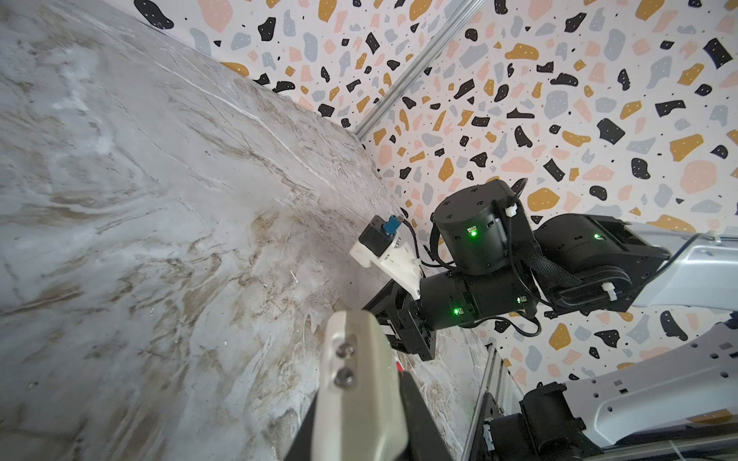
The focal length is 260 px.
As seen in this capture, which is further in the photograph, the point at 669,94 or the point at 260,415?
the point at 669,94

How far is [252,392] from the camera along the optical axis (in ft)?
0.717

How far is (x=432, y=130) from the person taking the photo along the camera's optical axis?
76.8cm

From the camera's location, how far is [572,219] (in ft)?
0.827

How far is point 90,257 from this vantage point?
0.617 ft

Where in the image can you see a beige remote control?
(356,360)

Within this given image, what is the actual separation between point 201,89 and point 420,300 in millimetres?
417

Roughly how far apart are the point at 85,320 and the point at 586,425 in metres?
0.535

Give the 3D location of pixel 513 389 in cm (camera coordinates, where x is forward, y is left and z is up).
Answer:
(65.5, -37.8, -34.7)

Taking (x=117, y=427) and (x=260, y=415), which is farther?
(x=260, y=415)

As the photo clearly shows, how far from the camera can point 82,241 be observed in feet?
0.621

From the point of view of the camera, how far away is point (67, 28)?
27.4 cm

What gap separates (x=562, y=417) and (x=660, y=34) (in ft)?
2.419

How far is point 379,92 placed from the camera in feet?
2.566

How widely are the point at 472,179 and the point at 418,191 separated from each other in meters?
0.155

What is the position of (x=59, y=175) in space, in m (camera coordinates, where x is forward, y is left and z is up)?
(0.200, 0.235, 0.049)

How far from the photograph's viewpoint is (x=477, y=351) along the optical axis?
61.4 centimetres

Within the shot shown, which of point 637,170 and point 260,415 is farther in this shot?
point 637,170
